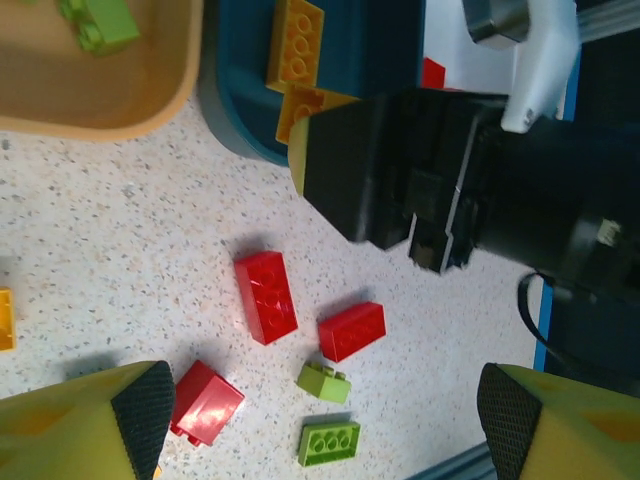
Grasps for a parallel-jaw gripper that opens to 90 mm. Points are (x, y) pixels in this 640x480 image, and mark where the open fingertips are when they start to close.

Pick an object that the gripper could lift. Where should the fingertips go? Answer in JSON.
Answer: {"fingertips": [[257, 240], [261, 346]]}

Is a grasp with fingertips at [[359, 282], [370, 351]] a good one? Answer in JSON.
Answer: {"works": true}

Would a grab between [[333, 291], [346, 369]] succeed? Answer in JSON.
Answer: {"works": true}

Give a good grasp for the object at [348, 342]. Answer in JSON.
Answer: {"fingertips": [[341, 296], [350, 358]]}

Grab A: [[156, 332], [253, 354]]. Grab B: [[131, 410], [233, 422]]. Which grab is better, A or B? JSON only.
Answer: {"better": "B", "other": "slips"}

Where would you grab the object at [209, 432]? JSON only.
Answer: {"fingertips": [[161, 365], [219, 436]]}

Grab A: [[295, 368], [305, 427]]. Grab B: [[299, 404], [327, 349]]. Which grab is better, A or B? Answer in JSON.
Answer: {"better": "B", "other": "slips"}

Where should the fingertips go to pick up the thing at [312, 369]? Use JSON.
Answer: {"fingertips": [[309, 403], [327, 352]]}

